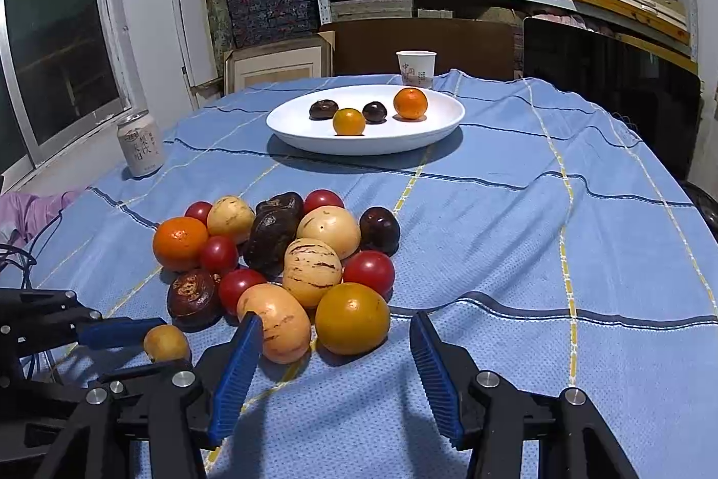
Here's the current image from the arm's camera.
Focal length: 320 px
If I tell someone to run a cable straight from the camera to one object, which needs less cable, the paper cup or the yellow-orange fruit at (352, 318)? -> The yellow-orange fruit.
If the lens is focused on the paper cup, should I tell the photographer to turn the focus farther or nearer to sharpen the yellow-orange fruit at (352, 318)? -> Nearer.
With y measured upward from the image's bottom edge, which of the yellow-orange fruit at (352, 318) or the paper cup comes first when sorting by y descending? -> The paper cup.
